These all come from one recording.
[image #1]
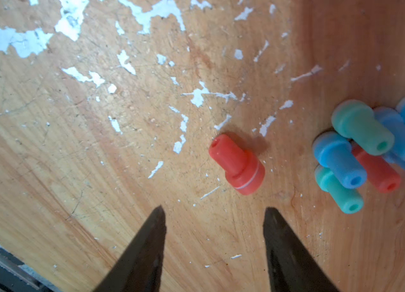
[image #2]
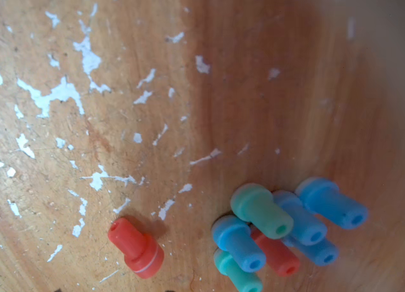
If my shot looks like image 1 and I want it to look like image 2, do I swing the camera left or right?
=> right
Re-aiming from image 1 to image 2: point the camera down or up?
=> up
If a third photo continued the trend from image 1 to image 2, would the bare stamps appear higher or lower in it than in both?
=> lower
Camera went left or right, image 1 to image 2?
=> right
